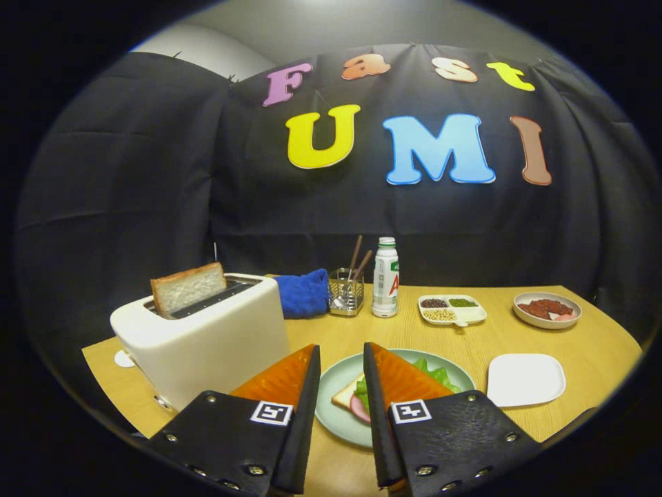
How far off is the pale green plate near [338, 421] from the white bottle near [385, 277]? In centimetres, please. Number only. 34.9
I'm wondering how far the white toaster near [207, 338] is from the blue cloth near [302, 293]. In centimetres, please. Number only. 35.8
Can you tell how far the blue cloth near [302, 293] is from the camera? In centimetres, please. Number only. 52.8
